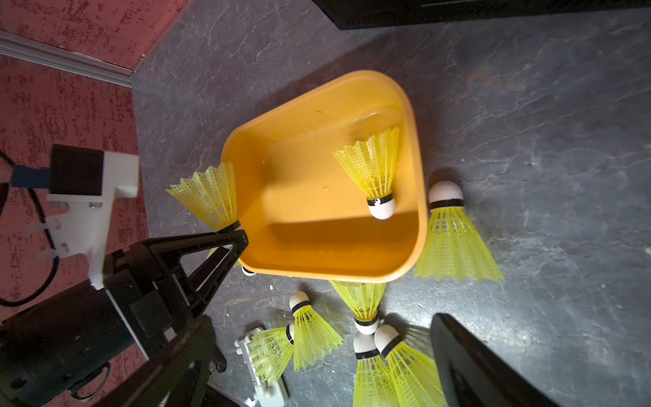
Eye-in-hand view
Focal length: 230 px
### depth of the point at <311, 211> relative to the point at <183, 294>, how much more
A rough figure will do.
12 cm

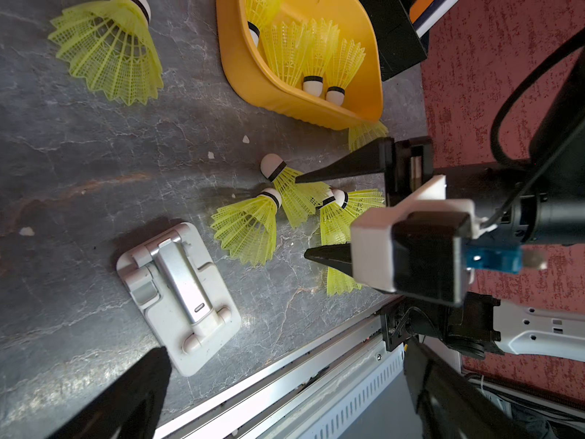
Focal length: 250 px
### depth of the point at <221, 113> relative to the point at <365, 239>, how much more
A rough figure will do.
14 cm

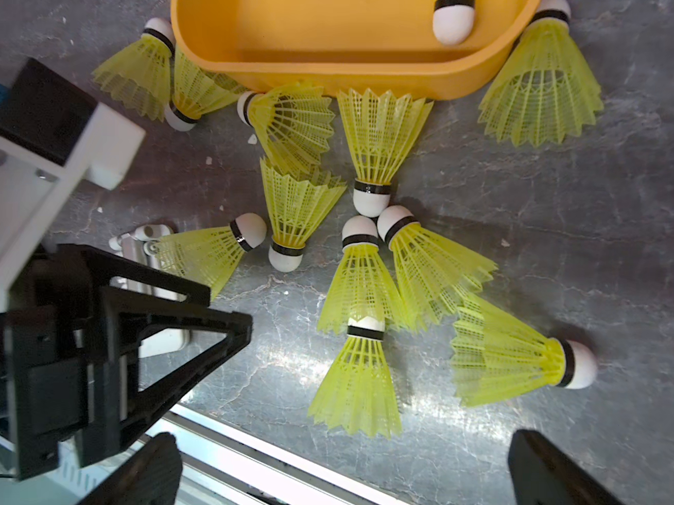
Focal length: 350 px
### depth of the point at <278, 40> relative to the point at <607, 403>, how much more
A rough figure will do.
8 cm

